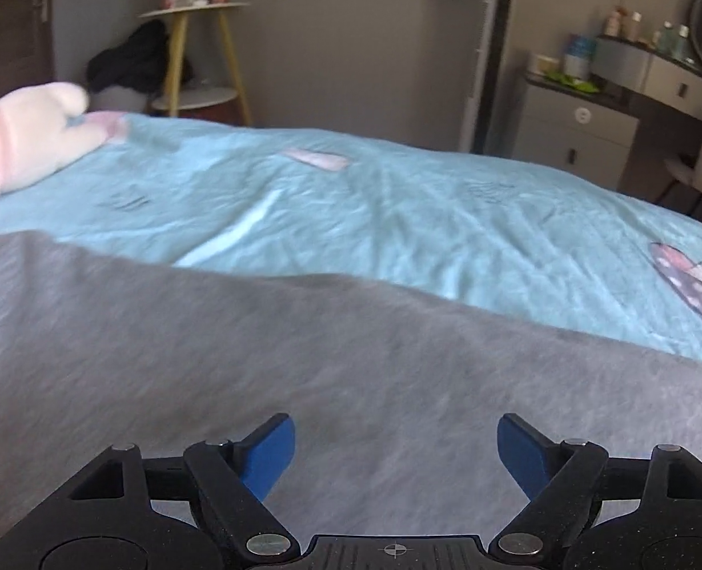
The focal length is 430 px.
Of the gray pants seen at (221,352) and the spot at (321,54), the one nearer the lens is the gray pants seen at (221,352).
Looking at the spot at (571,412) and the spot at (344,107), what sits nearer the lens is the spot at (571,412).
Of the spot at (548,410) and the spot at (440,198), the one farther from the camera is the spot at (440,198).
From the lens, the spot at (518,104) is about 48.3 in away.
Along the camera's viewing axis, the spot at (126,38) is 65.9 in out.
The segment joining the gray pants seen at (221,352) and the spot at (344,107) has a length of 68.1 in.
